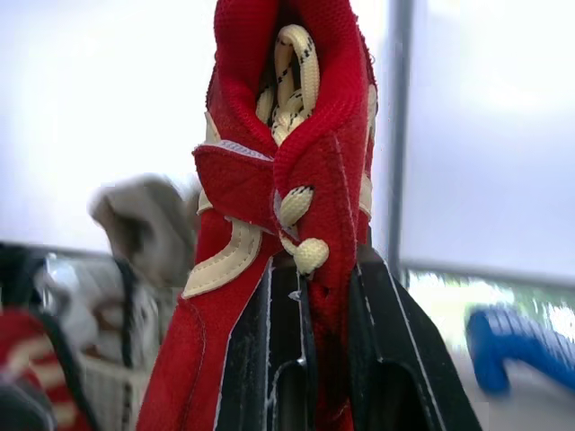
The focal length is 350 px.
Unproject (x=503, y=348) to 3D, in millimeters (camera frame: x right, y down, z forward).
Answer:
(249, 150, 403)

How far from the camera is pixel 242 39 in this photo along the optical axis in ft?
0.295

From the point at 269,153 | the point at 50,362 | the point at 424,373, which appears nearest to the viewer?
the point at 424,373

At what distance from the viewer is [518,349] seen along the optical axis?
404 mm

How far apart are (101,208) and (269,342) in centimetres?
32.6

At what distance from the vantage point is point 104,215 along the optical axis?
1.098 ft

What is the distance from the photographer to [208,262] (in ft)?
0.380

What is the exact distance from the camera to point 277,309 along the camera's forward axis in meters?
0.066

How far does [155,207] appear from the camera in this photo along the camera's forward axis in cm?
34.9

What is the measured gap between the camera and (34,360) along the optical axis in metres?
0.262

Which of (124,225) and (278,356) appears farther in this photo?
(124,225)

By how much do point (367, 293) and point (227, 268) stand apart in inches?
2.18

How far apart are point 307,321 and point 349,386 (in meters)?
0.020

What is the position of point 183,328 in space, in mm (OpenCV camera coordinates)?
(-34, 35, 112)

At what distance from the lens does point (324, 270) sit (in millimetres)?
74

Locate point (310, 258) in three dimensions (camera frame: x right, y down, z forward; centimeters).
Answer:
(0.4, 0.8, 7.2)

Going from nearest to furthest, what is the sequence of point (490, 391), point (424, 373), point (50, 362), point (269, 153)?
point (424, 373)
point (269, 153)
point (50, 362)
point (490, 391)

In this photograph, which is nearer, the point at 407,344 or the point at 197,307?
the point at 407,344

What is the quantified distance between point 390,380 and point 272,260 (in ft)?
0.111

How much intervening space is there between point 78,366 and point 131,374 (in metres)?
0.043

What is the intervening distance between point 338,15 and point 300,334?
71mm

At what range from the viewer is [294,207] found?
0.075 meters
